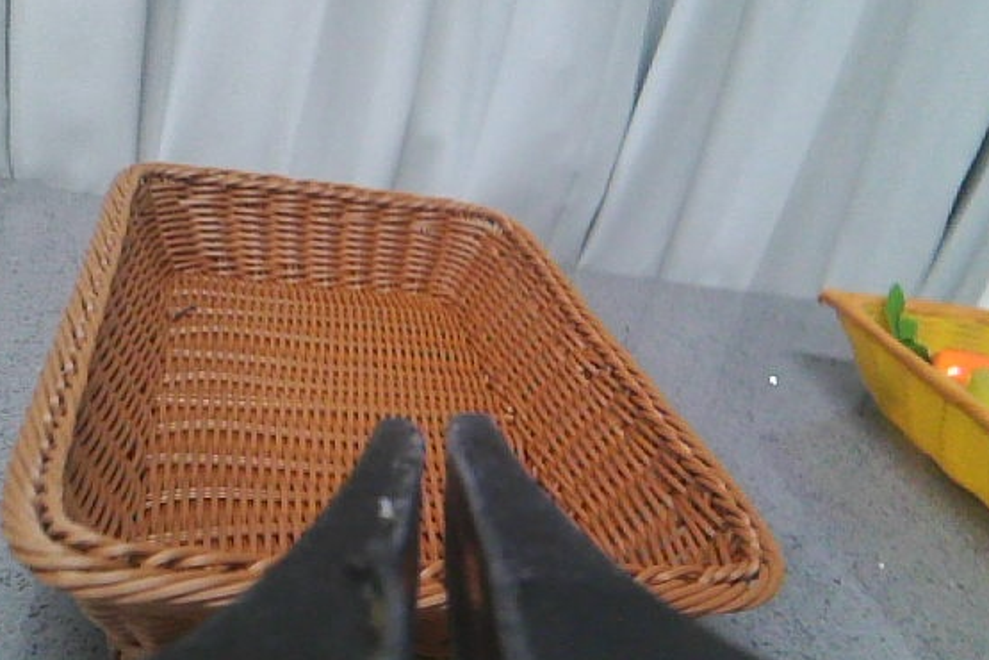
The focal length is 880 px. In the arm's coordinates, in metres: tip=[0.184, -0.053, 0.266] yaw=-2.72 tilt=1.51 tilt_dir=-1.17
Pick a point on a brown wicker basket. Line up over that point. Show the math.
Brown wicker basket: at (255, 316)
Going straight down, the gripper lands at: (429, 521)
Error right in the picture ~ -0.049 m
Error up in the picture ~ 0.330 m
Picture right, in the arm's axes = (cos(yaw), sin(yaw)) = (cos(-2.72), sin(-2.72)) = (-0.912, -0.409)
Picture up, in the arm's axes = (-sin(yaw), cos(yaw)) = (0.409, -0.912)
Move = error right * picture right + error up * picture up = -0.049 * (-0.912, -0.409) + 0.330 * (0.409, -0.912) = (0.180, -0.281) m
Target = tip + move = (0.184, -0.053) + (0.180, -0.281) = (0.364, -0.334) m
Length of the move = sqrt(0.180**2 + (-0.281)**2) = 0.334 m
Lined up already (within 0.02 m)? 0.334 >= 0.02, so no
